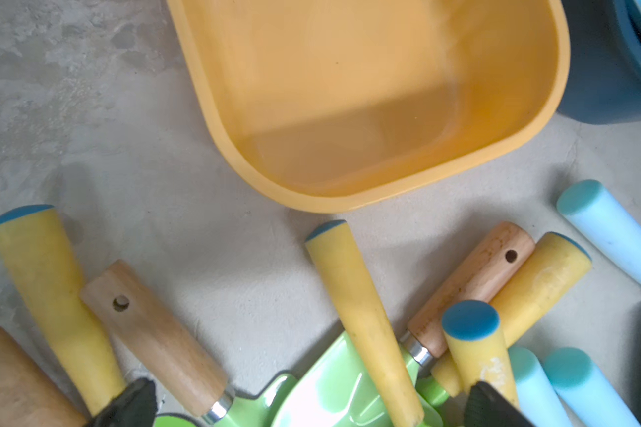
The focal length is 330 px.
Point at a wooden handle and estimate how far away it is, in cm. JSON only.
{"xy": [121, 299], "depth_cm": 15.5}
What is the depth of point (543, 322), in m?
0.20
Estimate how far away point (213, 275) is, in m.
0.18
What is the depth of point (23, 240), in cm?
14.4
